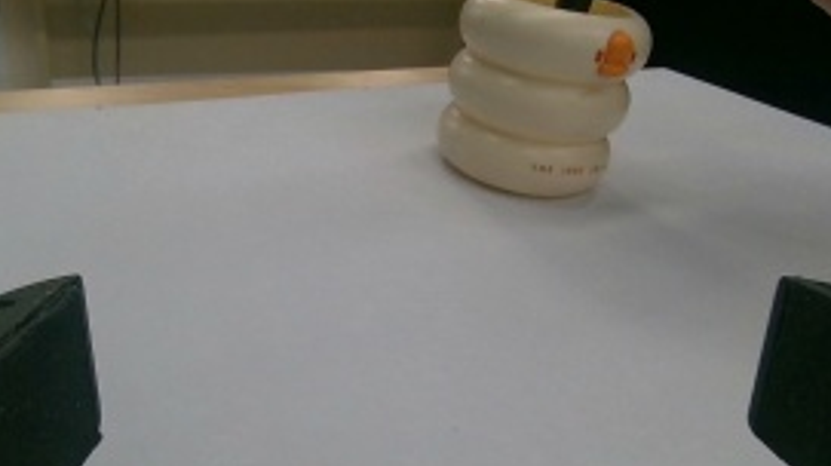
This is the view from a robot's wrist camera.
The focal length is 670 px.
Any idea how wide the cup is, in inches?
3.8
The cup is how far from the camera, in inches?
13.2
